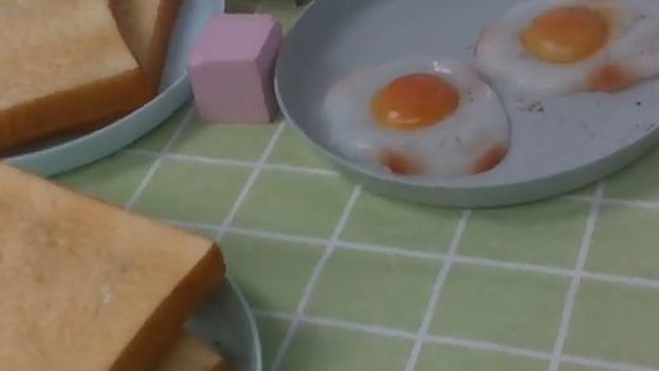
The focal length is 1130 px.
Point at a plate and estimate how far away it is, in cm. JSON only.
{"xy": [409, 9], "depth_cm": 55.0}
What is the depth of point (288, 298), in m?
0.430
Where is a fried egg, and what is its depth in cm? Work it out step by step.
Pixel: (414, 112)
Endpoints: (325, 117), (508, 117)
Size in pixels = 508 - 325 = 183 px
True size ≈ 7.8 cm
Distance from the camera = focal length · true size / size in pixels = 1130 · 7.8 / 183 = 48.2 cm
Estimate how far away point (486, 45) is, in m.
0.512
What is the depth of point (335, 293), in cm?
42.8
